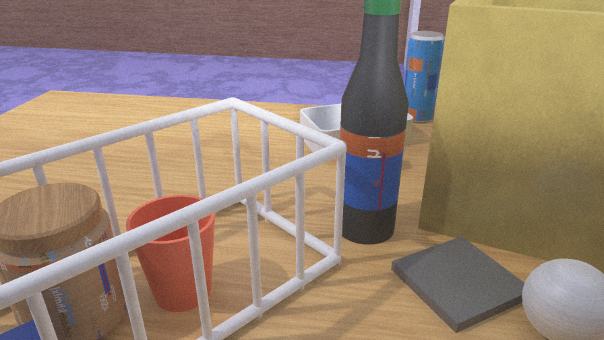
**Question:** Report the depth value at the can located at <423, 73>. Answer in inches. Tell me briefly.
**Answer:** It's roughly 27.1 inches from the lens.

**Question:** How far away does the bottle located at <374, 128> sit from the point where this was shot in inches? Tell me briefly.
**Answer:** Maybe 15.6 inches.

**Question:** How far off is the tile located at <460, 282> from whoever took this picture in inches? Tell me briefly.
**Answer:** Approximately 15.4 inches.

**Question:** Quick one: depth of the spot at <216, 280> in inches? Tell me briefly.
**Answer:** That's 16.1 inches.

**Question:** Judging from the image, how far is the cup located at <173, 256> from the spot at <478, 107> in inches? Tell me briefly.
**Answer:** It comes to 11.0 inches.

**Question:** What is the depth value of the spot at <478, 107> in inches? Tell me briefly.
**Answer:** Estimated at 15.7 inches.

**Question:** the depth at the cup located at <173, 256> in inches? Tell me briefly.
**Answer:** Roughly 13.3 inches.

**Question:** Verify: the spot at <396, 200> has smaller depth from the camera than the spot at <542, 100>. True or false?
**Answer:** false

